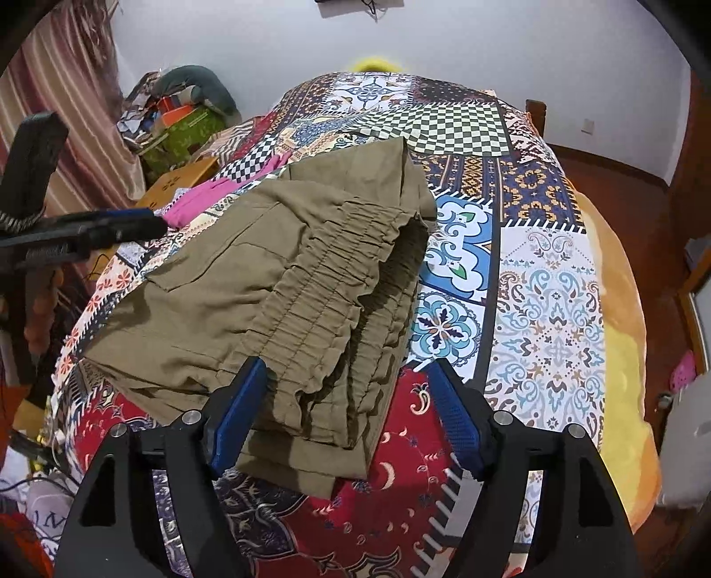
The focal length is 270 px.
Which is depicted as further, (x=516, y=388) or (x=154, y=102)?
(x=154, y=102)

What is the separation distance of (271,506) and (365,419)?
6.5 centimetres

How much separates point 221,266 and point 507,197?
29.2 cm

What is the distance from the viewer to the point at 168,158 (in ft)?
4.009

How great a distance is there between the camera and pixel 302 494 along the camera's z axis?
102 mm

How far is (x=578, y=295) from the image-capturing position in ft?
0.543

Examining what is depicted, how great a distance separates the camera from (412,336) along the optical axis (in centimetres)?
18.3

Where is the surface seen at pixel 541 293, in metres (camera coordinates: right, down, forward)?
(0.156, -0.001, 0.181)

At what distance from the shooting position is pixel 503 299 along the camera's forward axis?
191 mm

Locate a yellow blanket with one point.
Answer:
(622,356)

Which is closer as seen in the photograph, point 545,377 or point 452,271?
point 545,377

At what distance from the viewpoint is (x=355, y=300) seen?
14.9 cm

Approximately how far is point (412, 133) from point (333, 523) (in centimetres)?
48.2

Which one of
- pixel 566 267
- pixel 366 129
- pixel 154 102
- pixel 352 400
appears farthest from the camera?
pixel 154 102

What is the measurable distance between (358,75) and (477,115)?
38.9cm

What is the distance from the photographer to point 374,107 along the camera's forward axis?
1.627ft

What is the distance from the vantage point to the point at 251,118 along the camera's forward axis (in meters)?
0.891

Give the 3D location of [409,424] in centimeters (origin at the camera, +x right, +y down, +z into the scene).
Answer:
(3.4, 7.2, 13.7)

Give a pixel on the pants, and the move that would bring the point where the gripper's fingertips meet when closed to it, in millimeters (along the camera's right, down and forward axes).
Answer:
(267, 285), offset (-49, -42, 30)
